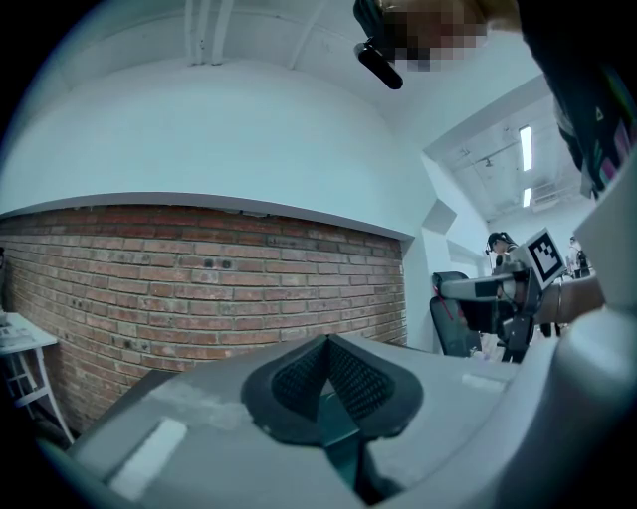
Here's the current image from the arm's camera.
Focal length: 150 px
Operator: Of point (x=426, y=173) and point (x=257, y=172), which lies nearer to the camera?
Robot: point (x=257, y=172)
Operator: Of the red brick wall seen at (x=198, y=289) and point (x=423, y=252), which lies nearer to the camera?
Robot: the red brick wall seen at (x=198, y=289)
Operator: Of point (x=283, y=180) and point (x=449, y=213), which lies nearer to the camera?
Robot: point (x=283, y=180)
